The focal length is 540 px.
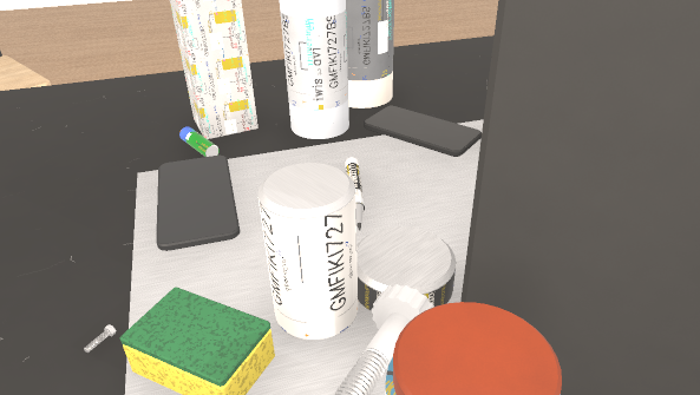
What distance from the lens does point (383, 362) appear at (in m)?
0.360

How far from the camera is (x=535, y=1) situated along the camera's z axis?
22.1 cm

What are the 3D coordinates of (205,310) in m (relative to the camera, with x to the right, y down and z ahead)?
(-0.103, 0.081, 0.393)

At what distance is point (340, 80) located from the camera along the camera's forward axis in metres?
0.657

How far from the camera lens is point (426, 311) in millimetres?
269

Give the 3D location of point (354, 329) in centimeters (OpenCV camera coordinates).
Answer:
(0.4, 10.3, 42.2)

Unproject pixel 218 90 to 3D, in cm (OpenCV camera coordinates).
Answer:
(-15.8, -13.0, 66.5)

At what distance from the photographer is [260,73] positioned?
0.875 metres

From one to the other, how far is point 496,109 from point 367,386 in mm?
194

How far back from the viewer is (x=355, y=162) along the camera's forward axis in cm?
60.8

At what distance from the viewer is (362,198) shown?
0.552m

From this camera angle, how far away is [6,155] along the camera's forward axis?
670mm

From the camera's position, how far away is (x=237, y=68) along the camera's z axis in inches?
26.03
